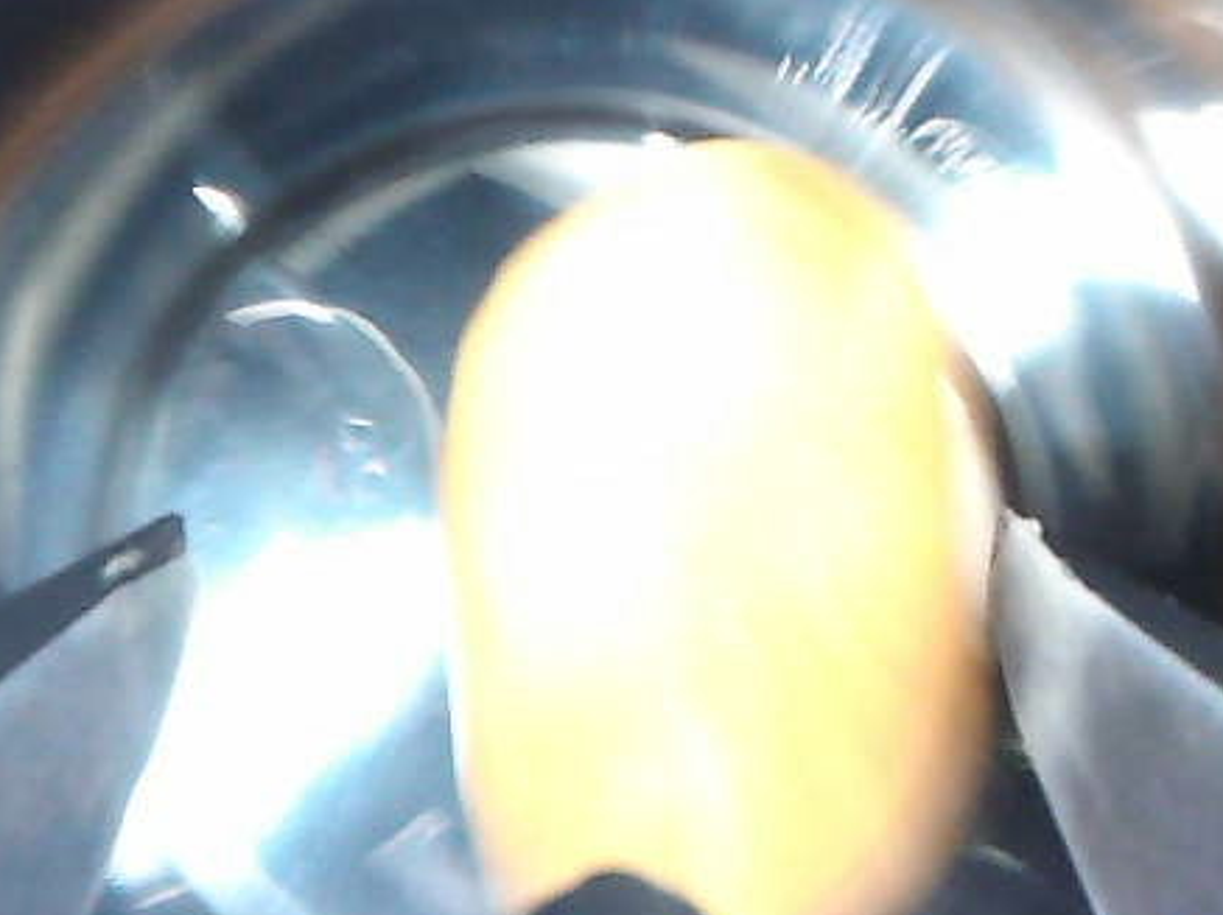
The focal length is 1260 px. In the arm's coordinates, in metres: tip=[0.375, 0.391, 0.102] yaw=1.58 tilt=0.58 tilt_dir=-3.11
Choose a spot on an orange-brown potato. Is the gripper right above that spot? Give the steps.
Orange-brown potato: pixel (720, 650)
Going straight down, the gripper lands at: (594, 547)
Offset right in the picture ≈ 0.011 m
Offset up in the picture ≈ -0.009 m
Picture right, in the arm's axes = (cos(yaw), sin(yaw)) = (cos(1.58), sin(1.58)) = (-0.009, 1.000)
Picture up, in the arm's axes = (-sin(yaw), cos(yaw)) = (-1.000, -0.009)
Move = offset right × picture right + offset up × picture up = 0.011 × (-0.009, 1.000) + (-0.009) × (-1.000, -0.009) = (0.009, 0.011) m
Goal = tip + move = (0.375, 0.391) + (0.009, 0.011) = (0.384, 0.402) m
Length of the move = √(0.009² + 0.011²) = 0.014 m
Lined up (within 0.02 m)? 0.014 < 0.02, so yes
